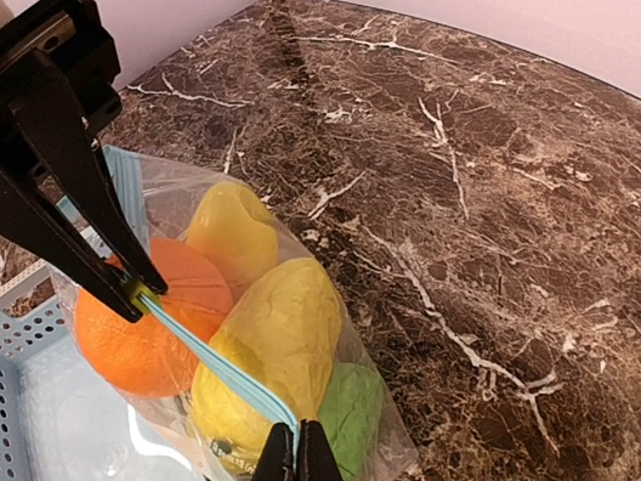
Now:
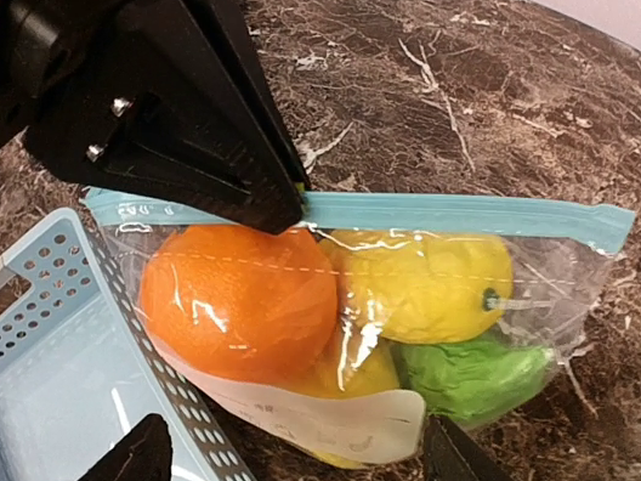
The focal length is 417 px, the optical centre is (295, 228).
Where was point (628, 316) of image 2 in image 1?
[603, 360]
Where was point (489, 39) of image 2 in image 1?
[503, 98]
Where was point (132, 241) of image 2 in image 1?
moved
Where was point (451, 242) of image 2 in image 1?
moved
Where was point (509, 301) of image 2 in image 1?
moved
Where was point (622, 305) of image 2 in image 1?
[598, 349]
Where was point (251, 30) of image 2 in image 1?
[291, 85]
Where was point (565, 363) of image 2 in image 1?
[530, 399]
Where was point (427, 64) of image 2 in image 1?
[441, 121]
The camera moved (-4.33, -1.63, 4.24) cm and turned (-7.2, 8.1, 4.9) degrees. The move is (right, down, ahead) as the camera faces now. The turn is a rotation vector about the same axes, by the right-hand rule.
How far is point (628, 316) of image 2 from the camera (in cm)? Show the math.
Match in image 1: (603, 360)
Lens distortion: too large to triangulate
Depth by eye ≈ 21.8 cm
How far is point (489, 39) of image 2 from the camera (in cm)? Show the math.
Match in image 1: (503, 98)
Lens distortion: too large to triangulate
Depth by eye ≈ 36.2 cm
